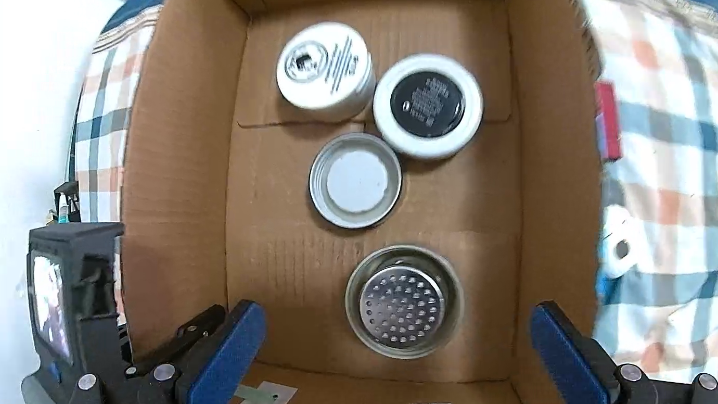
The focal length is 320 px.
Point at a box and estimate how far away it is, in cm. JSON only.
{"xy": [220, 217], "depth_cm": 23.9}
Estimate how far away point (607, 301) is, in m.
0.208
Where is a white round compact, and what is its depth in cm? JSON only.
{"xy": [428, 100], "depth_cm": 20.2}
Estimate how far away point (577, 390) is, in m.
0.065
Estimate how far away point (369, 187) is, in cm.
21.5
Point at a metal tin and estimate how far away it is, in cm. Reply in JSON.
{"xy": [405, 298], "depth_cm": 17.0}
